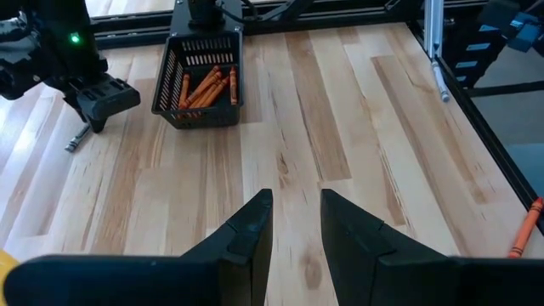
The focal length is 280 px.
From where this photo was taken, how far away is the spot at pixel column 320, row 242?
A: 0.558 meters
B: 0.295 meters
B
I want to know how far the spot at pixel column 91, row 154 is from the camera.
A: 0.365 meters
B: 0.174 meters
A
Which has the lower depth value, the spot at pixel column 276, row 220 or the spot at pixel column 308, row 90?
A: the spot at pixel column 308, row 90
B: the spot at pixel column 276, row 220
B
how far apart the spot at pixel column 91, row 154 and the spot at pixel column 211, row 164
A: 0.265 meters
B: 0.165 meters
B
From the camera, how far is the spot at pixel column 368, row 146?
A: 0.360 meters
B: 0.255 meters
A
